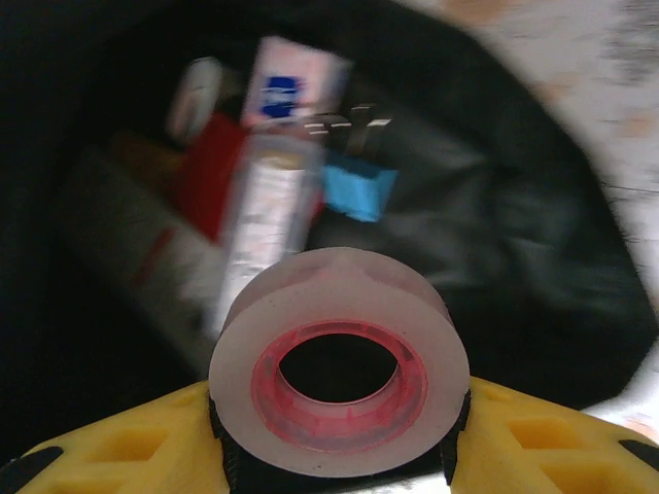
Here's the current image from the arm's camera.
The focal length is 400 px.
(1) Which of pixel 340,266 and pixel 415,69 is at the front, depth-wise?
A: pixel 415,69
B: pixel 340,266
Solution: B
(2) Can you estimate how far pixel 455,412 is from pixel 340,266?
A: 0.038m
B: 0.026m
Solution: A
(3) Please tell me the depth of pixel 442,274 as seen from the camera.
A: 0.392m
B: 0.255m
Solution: B
